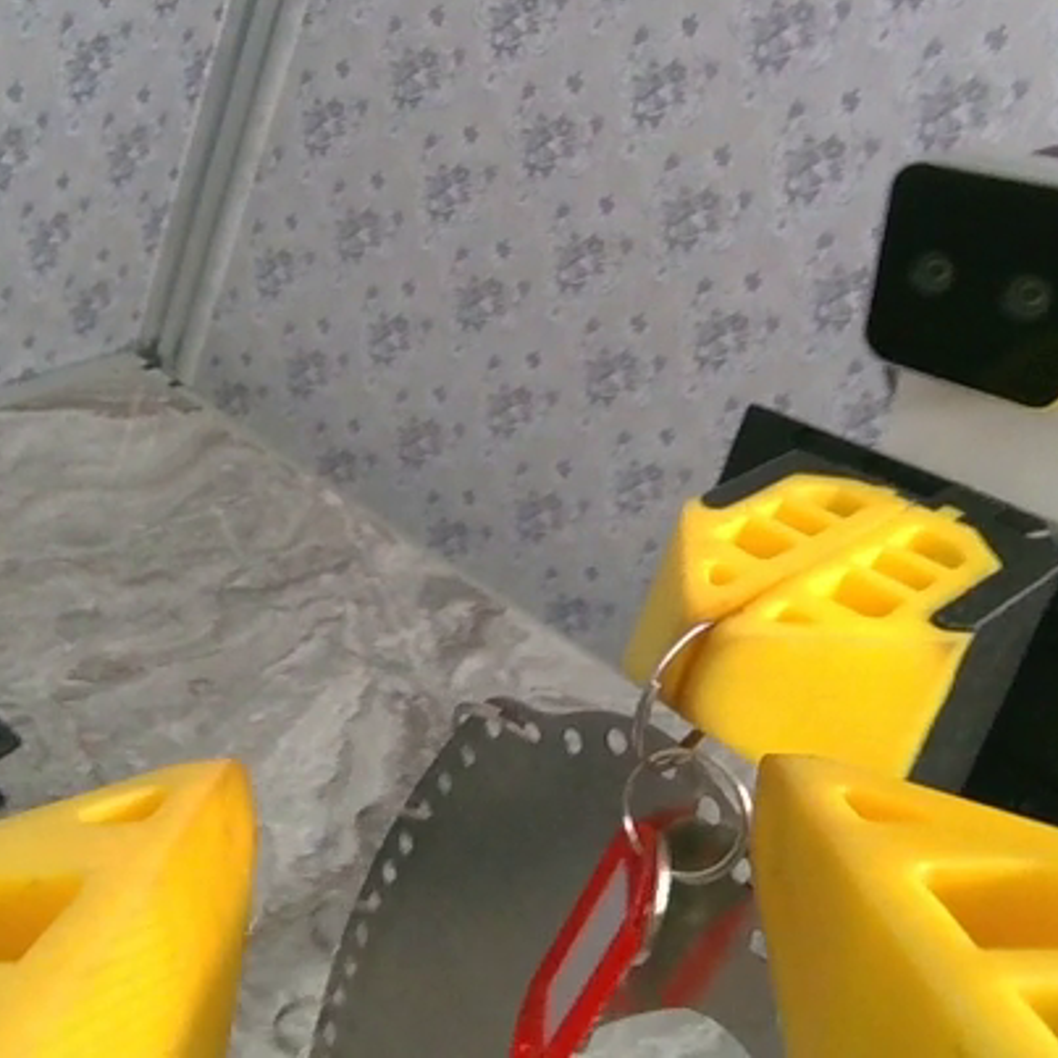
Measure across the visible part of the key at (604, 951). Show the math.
True size ≈ 1.1 cm
Edge pixels: (564, 928), (632, 968)
Apparent size = √((632 − 564)² + (968 − 928)²) = 79 px
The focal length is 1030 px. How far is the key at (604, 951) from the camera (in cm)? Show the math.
Depth = focal length × true size / apparent size = 1030 × 1.1 / 79 = 14.3 cm
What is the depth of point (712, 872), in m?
0.142
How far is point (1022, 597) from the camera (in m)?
0.157
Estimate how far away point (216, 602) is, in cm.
63.3
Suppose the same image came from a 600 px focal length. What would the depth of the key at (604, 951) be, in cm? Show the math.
Depth = focal length × true size / apparent size = 600 × 1.1 / 79 = 8.4 cm
